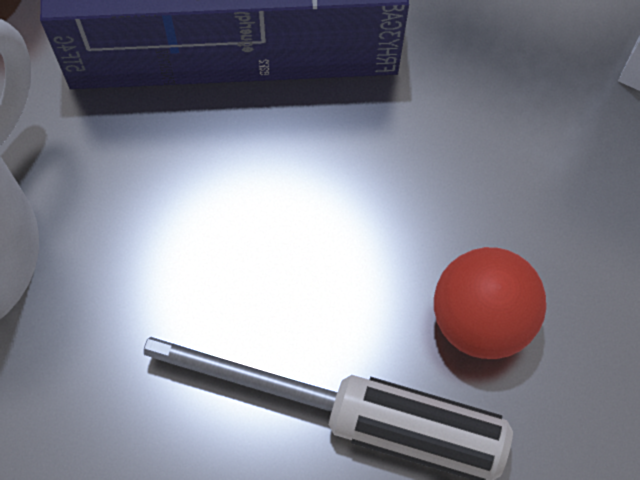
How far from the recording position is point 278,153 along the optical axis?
0.484 m

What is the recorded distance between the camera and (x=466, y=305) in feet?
1.387

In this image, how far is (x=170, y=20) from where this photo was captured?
44.3cm

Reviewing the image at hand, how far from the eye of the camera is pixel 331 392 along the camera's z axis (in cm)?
43.5

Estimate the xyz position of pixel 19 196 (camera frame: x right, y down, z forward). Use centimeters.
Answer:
(-11.6, -1.7, 44.3)

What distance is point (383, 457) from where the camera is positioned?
1.451 feet

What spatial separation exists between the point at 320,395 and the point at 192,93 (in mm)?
146

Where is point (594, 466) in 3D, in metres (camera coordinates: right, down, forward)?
(0.105, 0.087, 0.442)

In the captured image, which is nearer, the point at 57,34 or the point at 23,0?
the point at 57,34

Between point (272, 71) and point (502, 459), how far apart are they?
18.7 cm

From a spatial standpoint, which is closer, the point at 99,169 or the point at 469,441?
the point at 469,441

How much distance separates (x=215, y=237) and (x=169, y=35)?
8.3cm

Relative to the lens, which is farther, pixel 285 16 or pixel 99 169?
pixel 99 169

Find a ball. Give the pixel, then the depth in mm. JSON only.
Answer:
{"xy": [490, 303], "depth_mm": 420}

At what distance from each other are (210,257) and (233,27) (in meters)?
0.093

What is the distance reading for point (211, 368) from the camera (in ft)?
1.433

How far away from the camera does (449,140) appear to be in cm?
48.7

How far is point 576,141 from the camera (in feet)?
1.599
